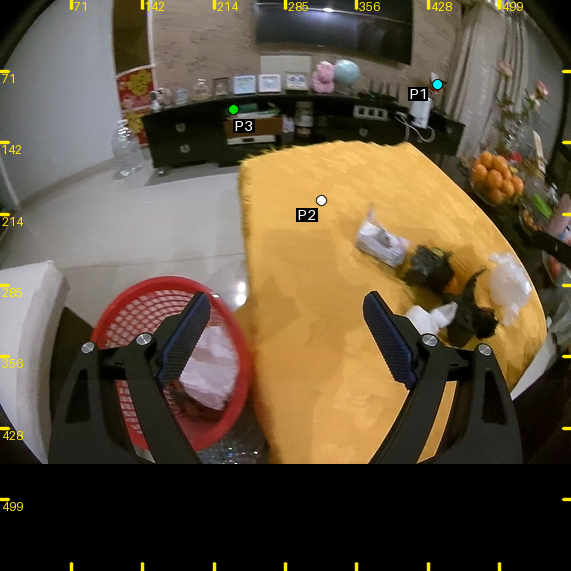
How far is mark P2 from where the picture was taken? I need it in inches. 15.0
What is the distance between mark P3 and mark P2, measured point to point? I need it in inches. 43.4
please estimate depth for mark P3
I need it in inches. 44.9
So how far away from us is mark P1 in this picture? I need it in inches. 46.1
